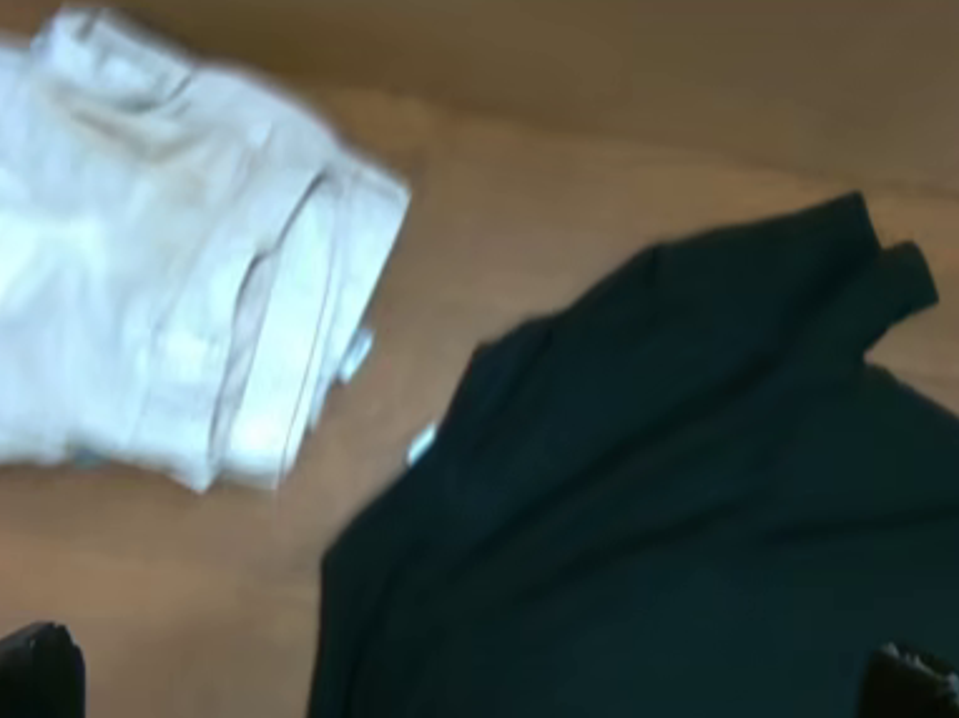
Query: What is the separation between the fingertips and the cloth at <146, 267>?
Result: 45.0 cm
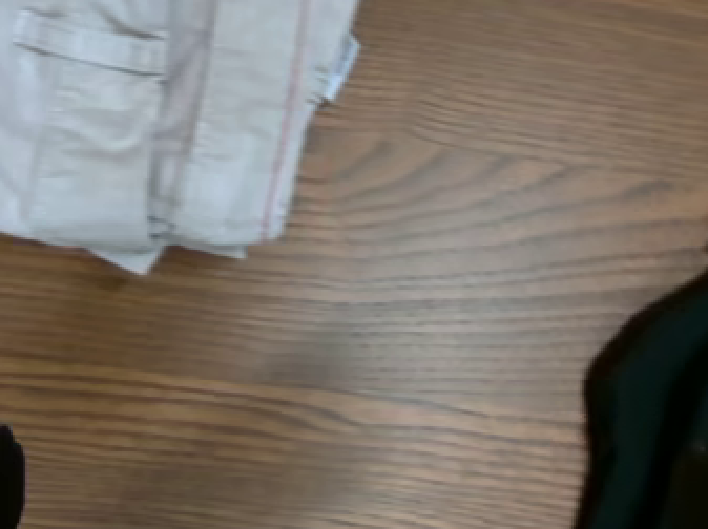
Query: What is the separation between the fingertips and the cloth at <9, 32>?
Result: 21.9 cm
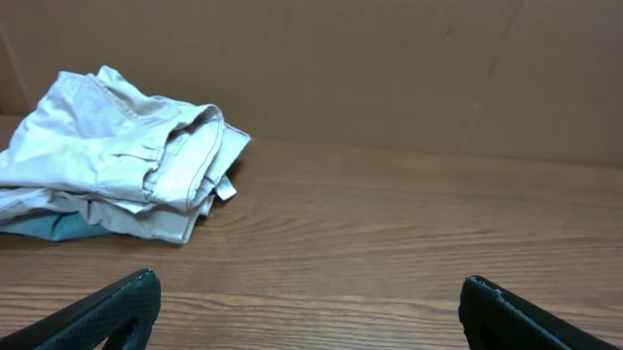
Query: What is the separation between the fingertips and the cloth at <134, 152>?
Result: 31.9 cm
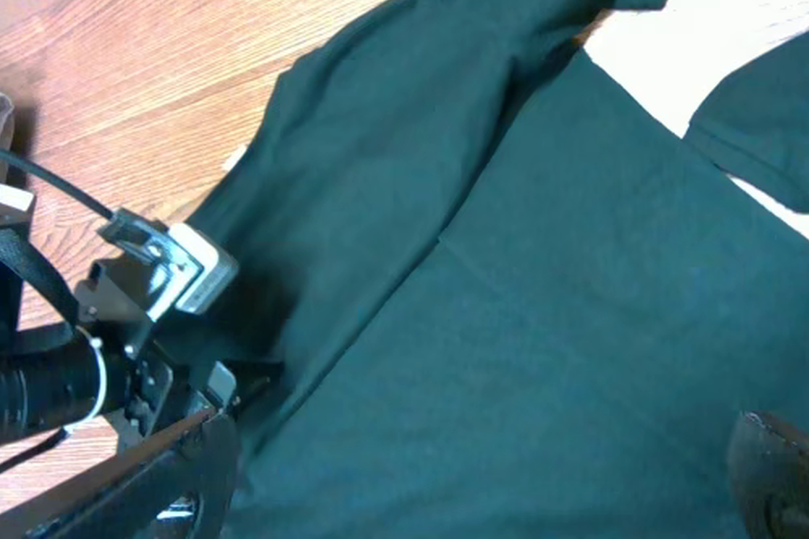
Query: What is the separation between the fingertips and the cloth at <528, 297>?
Result: 24.6 cm
